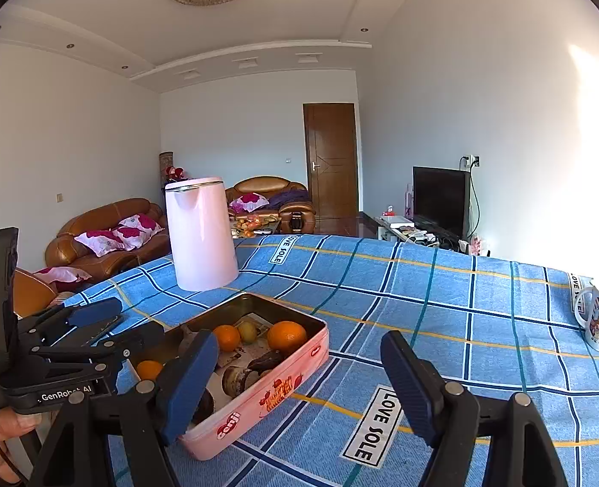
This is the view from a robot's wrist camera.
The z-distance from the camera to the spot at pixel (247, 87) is 3.881 m.
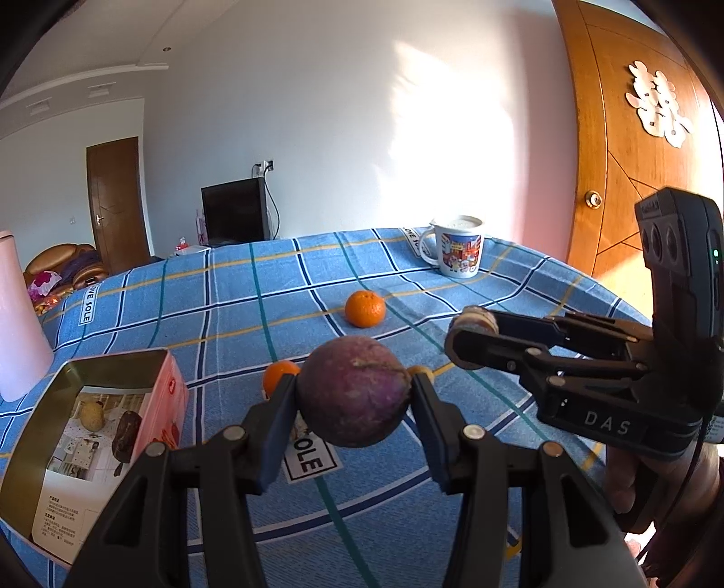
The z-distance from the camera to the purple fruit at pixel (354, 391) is 0.095 m.
